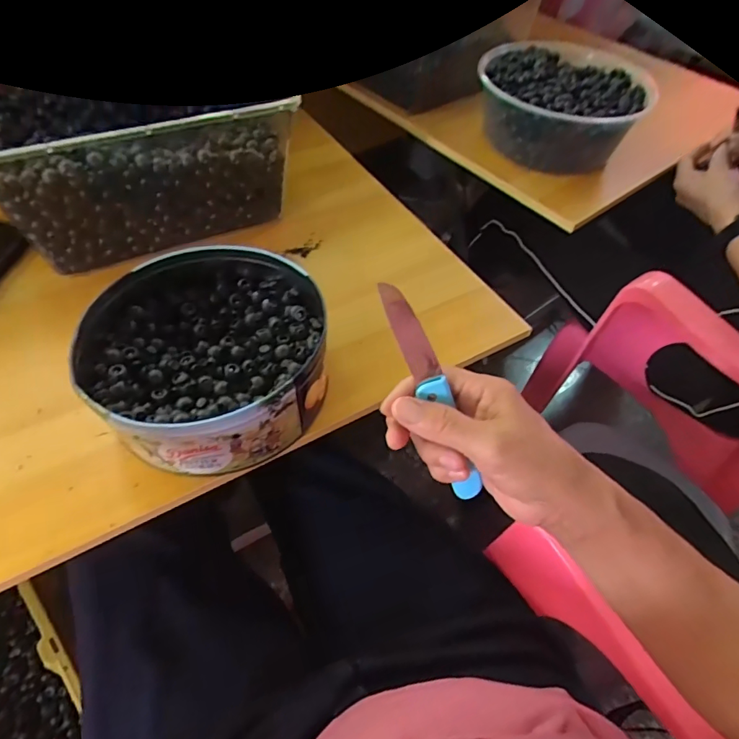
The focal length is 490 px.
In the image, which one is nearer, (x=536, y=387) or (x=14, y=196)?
(x=14, y=196)

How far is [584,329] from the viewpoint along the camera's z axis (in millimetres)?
763

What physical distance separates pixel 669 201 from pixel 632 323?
0.219m

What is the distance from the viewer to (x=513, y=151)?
689mm

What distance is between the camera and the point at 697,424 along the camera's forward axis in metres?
0.712

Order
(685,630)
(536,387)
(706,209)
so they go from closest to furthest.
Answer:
(685,630) → (706,209) → (536,387)

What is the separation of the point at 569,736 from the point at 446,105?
30.84 inches

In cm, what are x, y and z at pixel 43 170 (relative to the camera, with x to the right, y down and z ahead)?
(-28.4, -17.4, 42.6)

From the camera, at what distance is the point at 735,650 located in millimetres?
282

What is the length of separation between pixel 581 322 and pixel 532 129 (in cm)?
30.5

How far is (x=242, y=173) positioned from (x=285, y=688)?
1.571ft

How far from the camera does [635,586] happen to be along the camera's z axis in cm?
29.4

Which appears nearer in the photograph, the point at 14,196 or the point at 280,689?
the point at 280,689

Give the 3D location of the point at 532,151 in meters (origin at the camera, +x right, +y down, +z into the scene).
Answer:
(0.225, -0.301, 0.675)

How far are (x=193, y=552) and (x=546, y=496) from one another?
1.023 ft

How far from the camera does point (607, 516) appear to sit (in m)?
0.288

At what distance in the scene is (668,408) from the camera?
2.417 ft

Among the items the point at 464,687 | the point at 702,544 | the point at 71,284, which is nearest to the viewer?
the point at 464,687

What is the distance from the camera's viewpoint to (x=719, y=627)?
28.7cm

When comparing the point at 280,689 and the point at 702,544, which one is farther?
the point at 702,544

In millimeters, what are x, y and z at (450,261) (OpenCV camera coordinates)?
(92, -122, 556)

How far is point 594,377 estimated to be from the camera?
110.9 cm

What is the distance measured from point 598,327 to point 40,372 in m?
0.687
